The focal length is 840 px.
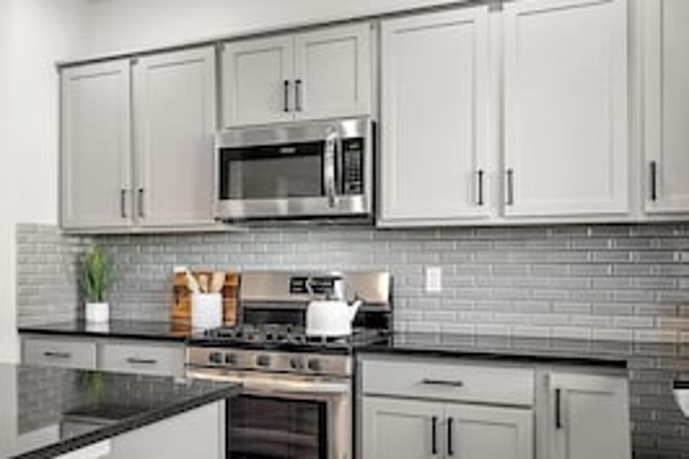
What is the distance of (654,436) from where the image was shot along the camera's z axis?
5.66ft

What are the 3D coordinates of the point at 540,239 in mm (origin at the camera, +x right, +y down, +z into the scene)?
(841, 52, 3937)

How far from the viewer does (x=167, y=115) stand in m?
4.29

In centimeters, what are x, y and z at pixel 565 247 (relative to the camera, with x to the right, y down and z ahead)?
(94, 9, 390)

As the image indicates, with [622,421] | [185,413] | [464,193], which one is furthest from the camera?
[464,193]

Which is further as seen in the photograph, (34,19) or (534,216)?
(34,19)

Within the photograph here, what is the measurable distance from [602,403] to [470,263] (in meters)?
1.03

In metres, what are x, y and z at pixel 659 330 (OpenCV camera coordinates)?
(1.27, 0.43, 3.73)

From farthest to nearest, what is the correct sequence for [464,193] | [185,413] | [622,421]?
1. [464,193]
2. [622,421]
3. [185,413]

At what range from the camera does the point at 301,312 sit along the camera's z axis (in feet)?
14.0

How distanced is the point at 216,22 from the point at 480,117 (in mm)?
1632

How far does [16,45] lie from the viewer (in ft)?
13.7

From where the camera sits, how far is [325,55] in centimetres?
398

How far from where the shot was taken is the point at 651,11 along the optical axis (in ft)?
11.5

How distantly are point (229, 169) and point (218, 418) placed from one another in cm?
194

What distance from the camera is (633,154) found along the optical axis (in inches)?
139

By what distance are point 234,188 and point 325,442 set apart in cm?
131

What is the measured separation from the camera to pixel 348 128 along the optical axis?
3.88 m

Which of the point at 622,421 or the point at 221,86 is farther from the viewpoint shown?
the point at 221,86

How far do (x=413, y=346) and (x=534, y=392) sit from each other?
0.50 meters

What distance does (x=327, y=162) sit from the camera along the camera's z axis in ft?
12.7

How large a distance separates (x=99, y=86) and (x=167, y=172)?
0.65m
